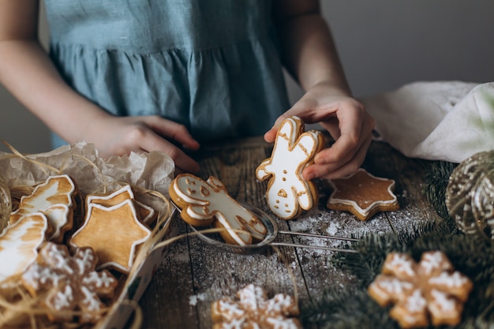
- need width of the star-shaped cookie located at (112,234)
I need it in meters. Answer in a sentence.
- The width across the star-shaped cookie located at (112,234) works out to 0.064 meters.
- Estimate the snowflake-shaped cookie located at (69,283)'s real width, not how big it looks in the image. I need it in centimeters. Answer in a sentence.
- Width-wise, the snowflake-shaped cookie located at (69,283) comes in at 6.6 centimeters.
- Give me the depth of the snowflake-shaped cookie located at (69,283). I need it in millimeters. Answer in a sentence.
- The snowflake-shaped cookie located at (69,283) appears at a camera distance of 576 millimeters.
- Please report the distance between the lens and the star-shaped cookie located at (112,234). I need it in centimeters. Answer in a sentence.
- In this image, the depth of the star-shaped cookie located at (112,234) is roughly 62.5 centimeters.
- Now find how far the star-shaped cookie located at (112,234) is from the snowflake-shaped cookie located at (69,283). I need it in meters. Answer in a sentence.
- In the real scene, the snowflake-shaped cookie located at (69,283) and the star-shaped cookie located at (112,234) are separated by 0.065 meters, point to point.
